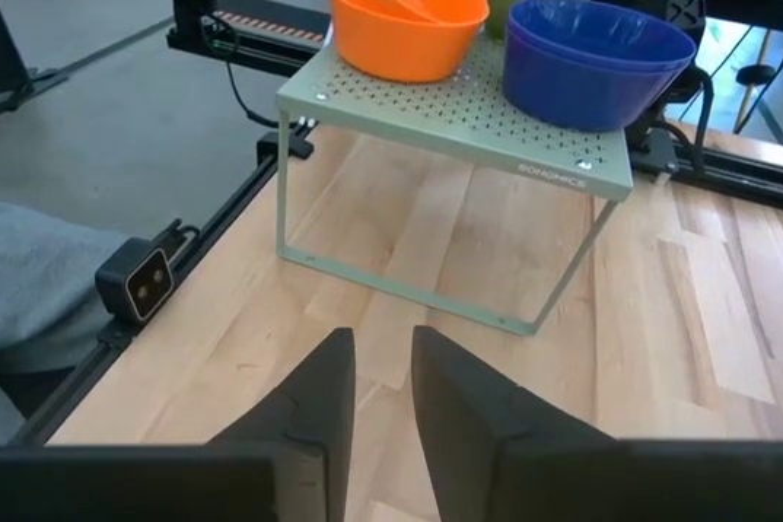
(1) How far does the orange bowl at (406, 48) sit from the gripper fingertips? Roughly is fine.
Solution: 26 centimeters
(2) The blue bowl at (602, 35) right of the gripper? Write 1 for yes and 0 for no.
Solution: 1
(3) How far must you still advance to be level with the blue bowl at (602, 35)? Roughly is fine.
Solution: 30 centimeters
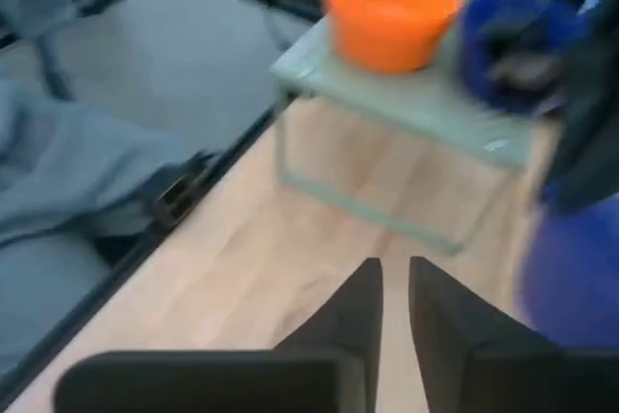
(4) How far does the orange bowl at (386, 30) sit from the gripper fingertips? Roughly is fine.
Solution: 26 centimeters
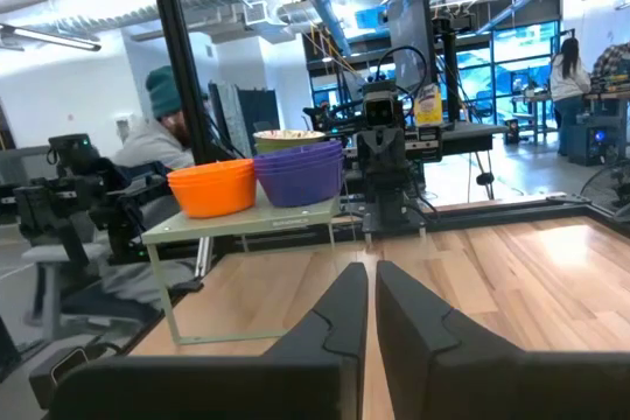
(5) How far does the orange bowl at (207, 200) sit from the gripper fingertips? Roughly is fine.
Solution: 42 centimeters
